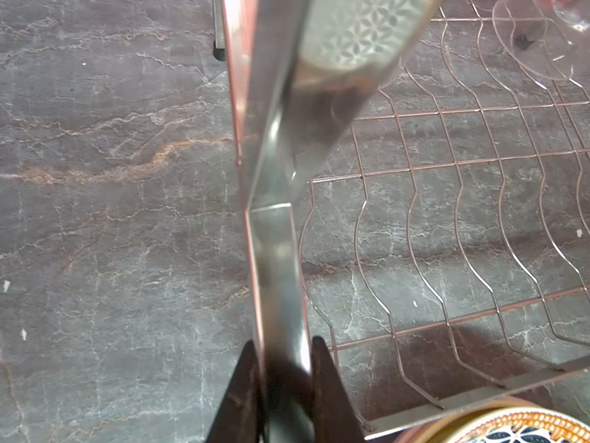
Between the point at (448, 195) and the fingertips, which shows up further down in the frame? The fingertips.
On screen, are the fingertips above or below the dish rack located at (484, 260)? Below.
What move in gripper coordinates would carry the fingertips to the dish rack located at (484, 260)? 0.160 m right, 0.081 m down, 0.132 m forward.
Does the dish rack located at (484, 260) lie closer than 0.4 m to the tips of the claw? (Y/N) Y.
